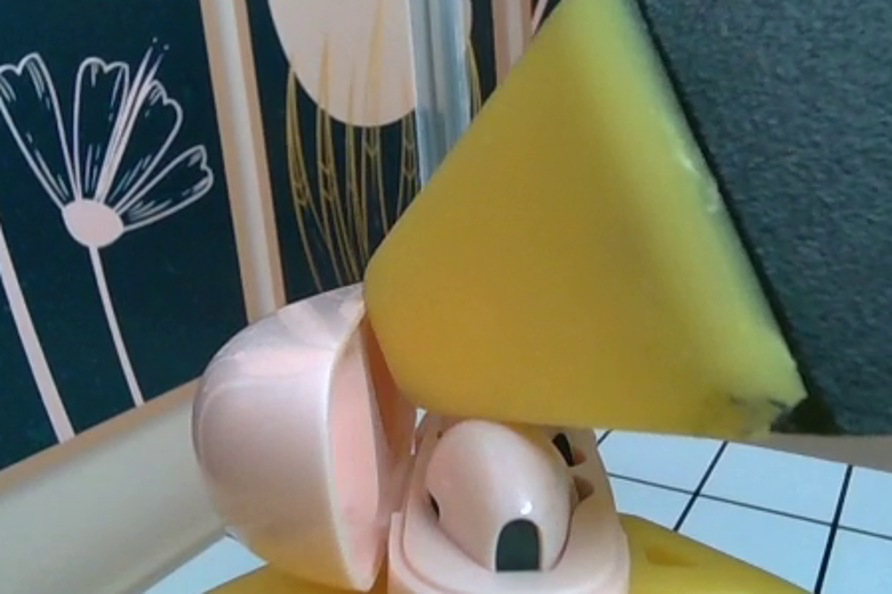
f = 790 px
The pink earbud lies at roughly 0.062 meters from the camera.
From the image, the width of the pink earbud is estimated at 0.013 meters.
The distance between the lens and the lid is 0.063 meters.
